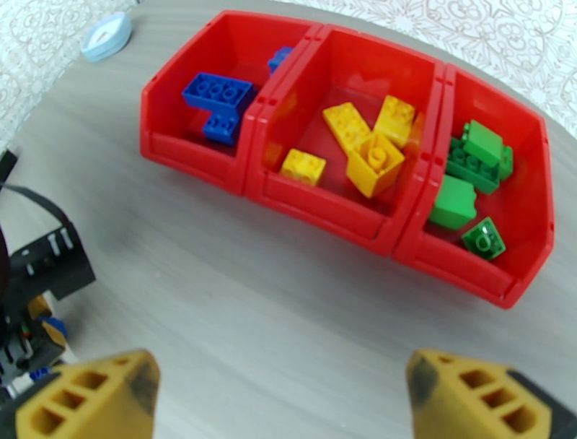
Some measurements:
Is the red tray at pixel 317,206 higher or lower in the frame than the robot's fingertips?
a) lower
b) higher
b

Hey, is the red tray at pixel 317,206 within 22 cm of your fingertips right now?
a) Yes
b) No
a

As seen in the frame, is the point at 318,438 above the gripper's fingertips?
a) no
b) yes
a

